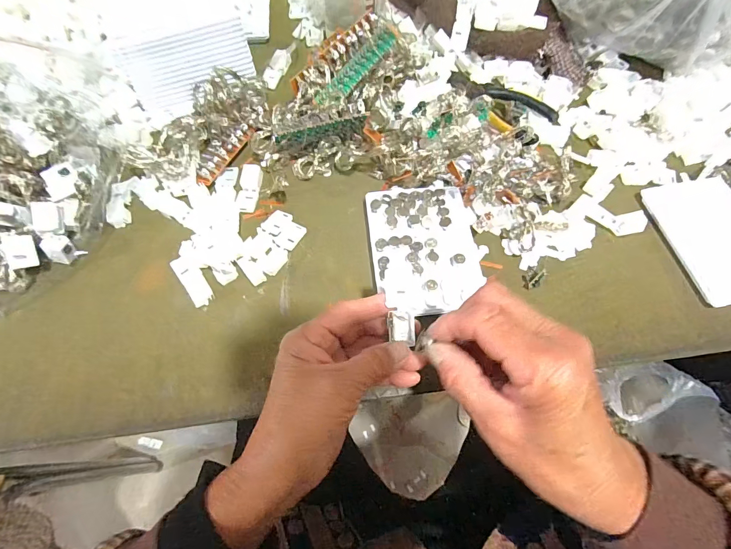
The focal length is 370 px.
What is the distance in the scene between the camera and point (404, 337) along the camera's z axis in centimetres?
27.1

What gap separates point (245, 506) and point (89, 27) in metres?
0.581

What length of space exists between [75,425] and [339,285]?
0.235 meters

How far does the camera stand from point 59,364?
30.8 centimetres

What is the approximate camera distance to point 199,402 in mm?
299

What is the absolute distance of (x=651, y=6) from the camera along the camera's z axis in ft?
1.230

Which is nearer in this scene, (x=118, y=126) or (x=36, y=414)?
(x=36, y=414)

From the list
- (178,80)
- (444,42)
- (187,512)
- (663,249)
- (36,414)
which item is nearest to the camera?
(187,512)

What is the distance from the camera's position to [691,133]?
417mm

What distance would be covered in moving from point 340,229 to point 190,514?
0.249m

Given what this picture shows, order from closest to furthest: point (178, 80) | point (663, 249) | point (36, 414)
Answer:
point (36, 414)
point (663, 249)
point (178, 80)

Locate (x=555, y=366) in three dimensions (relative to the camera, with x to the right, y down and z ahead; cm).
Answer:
(9.1, 4.4, 17.7)

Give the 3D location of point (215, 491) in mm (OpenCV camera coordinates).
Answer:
(-87, 125, 214)

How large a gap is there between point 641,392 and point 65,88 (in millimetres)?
1204

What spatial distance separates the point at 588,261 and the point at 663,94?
0.249m

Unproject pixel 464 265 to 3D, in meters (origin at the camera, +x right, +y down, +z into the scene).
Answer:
(0.090, -0.008, 0.338)

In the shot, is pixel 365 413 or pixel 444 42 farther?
pixel 365 413

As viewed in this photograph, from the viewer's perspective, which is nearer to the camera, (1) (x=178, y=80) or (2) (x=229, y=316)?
(2) (x=229, y=316)

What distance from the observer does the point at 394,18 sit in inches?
18.38

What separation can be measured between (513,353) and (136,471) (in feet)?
3.240

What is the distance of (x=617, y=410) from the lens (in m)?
0.795

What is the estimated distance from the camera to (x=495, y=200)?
0.370 m

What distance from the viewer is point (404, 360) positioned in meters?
0.254
